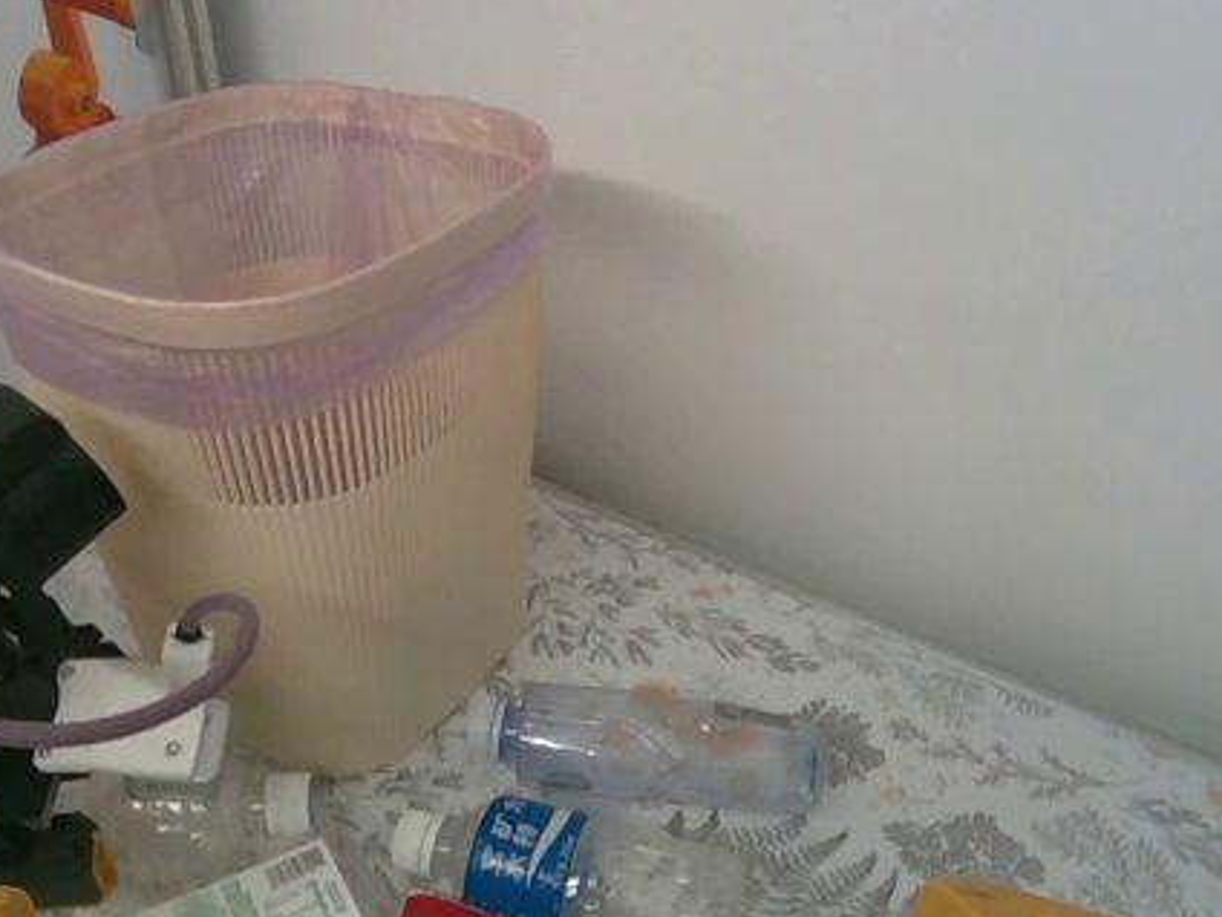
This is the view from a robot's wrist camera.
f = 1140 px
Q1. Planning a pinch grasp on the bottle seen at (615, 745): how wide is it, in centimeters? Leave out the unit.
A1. 5.5

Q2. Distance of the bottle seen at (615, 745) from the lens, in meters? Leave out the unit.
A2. 0.583

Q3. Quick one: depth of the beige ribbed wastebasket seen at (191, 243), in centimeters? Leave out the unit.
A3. 66.7

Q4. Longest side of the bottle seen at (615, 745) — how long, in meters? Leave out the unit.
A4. 0.182

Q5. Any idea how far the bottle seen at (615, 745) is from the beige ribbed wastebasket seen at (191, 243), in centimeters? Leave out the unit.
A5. 37.6

